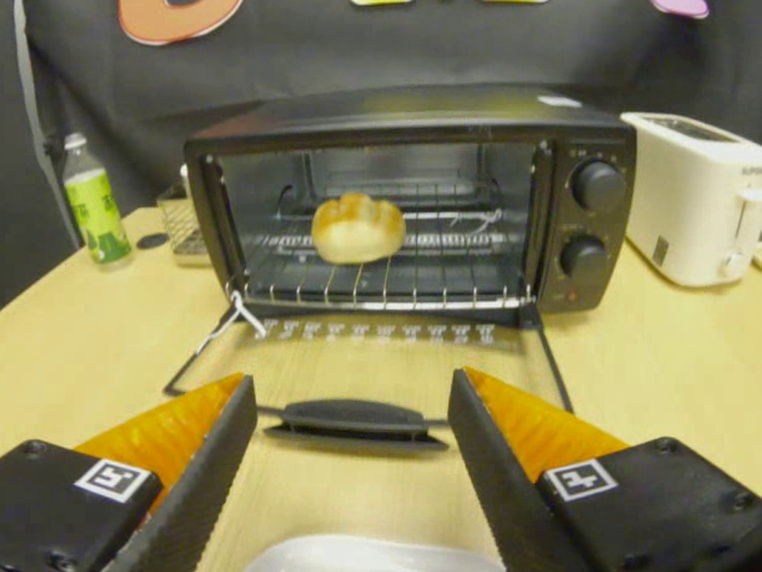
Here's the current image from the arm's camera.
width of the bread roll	72 mm
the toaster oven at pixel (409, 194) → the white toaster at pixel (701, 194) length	344 mm
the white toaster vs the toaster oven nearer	the white toaster
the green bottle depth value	429 mm
